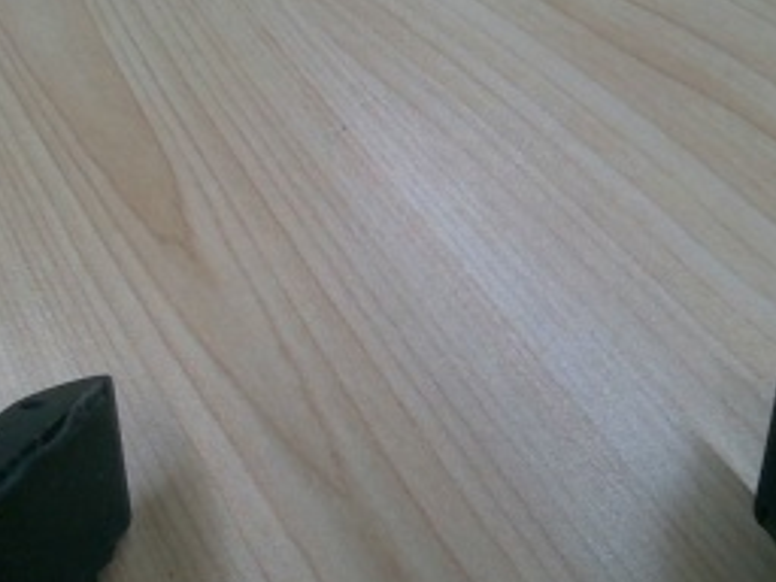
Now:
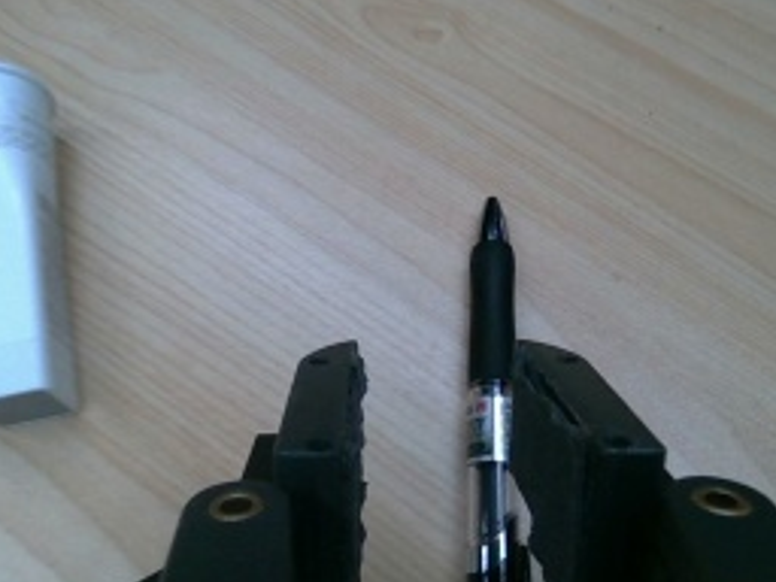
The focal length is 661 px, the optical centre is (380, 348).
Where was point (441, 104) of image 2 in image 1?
out of view
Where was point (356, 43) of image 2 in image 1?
out of view
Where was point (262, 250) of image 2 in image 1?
out of view
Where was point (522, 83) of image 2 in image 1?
out of view
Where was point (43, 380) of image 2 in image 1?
out of view
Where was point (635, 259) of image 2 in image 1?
out of view
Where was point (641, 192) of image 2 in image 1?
out of view
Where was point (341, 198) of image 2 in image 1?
out of view
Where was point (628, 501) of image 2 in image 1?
on the gripper
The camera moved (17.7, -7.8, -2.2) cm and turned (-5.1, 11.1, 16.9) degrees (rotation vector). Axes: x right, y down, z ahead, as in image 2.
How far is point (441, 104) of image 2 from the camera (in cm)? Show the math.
Match in image 1: out of view, so can't triangulate
Estimated depth ≈ 20.0 cm
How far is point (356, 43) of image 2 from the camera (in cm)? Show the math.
Match in image 1: out of view, so can't triangulate
Estimated depth ≈ 20.8 cm
